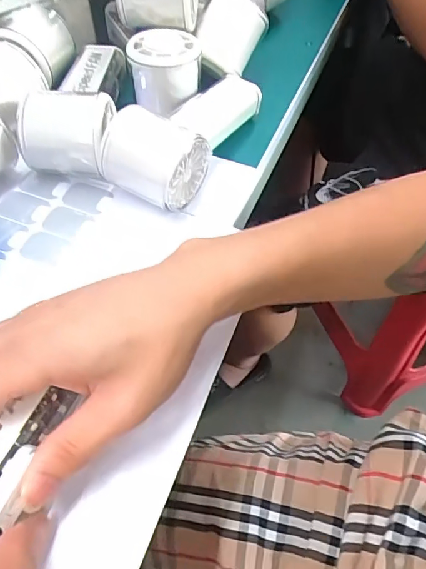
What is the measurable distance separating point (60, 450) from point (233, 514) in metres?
0.23

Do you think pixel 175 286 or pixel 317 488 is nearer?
pixel 175 286

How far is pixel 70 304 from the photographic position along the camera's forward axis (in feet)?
0.65

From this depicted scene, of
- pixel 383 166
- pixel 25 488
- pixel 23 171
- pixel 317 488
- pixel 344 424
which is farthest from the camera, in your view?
pixel 344 424

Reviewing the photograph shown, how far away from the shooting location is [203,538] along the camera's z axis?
0.38 meters

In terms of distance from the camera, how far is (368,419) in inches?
39.56

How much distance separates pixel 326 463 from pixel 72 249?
280mm

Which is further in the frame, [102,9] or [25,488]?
[102,9]

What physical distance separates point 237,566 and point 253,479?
66 millimetres

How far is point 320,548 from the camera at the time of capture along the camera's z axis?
35.2 centimetres

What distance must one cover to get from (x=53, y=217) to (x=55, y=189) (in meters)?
0.03

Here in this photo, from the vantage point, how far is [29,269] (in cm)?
29.4

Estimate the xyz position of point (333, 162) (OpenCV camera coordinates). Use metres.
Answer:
(0.255, -0.256, 0.955)

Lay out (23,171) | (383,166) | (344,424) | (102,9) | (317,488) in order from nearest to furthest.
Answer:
(23,171) → (317,488) → (102,9) → (383,166) → (344,424)

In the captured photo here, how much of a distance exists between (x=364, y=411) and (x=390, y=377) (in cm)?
10.6

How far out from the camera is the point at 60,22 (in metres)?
0.39

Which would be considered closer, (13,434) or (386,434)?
(13,434)

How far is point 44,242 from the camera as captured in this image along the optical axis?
12.09 inches

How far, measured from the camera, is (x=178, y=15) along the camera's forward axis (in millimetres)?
356

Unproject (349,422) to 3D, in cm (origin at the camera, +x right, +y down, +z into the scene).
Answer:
(30.4, 30.7, 100.9)

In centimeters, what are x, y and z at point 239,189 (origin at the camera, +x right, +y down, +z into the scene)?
(2.2, -7.9, 37.8)

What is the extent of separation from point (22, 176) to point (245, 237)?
202 millimetres

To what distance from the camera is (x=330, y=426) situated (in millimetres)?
1011
